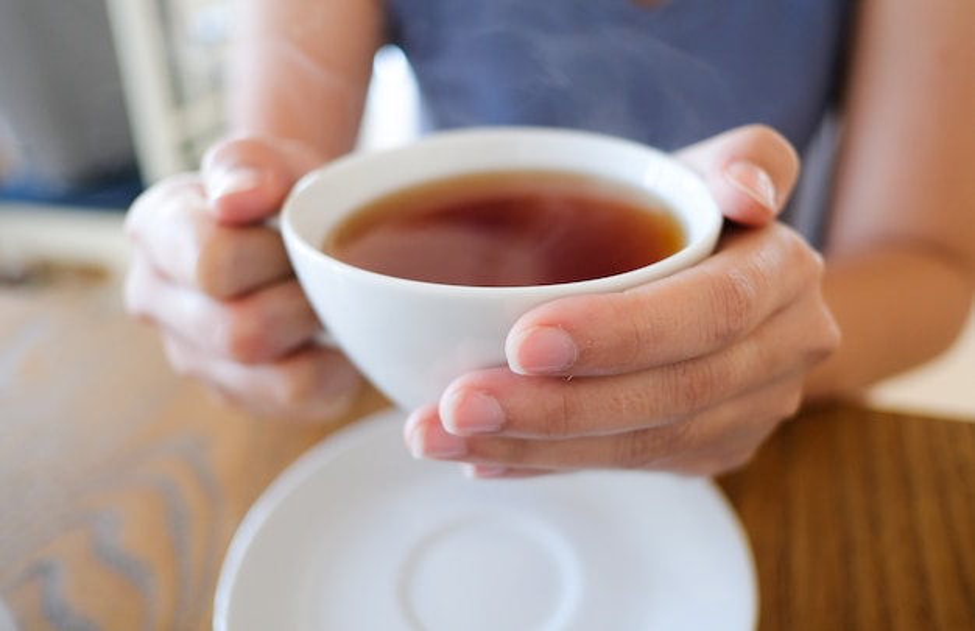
[request] Compute the real length of the dark tea in cup.
[A] 1.4 cm
[B] 4.8 cm
[C] 9.0 cm
[D] 2.6 cm
[reply] [C] 9.0 cm
[request] At what distance from the camera does the dark tea in cup appear?
[A] 65.6 cm
[B] 30.2 cm
[reply] [B] 30.2 cm
